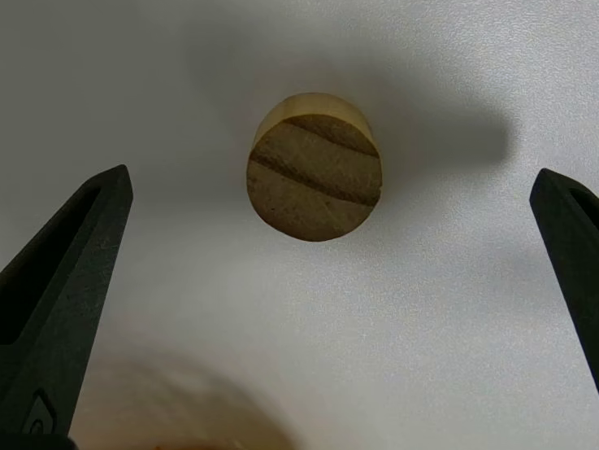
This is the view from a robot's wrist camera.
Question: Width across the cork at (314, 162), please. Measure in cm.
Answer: 3.0 cm

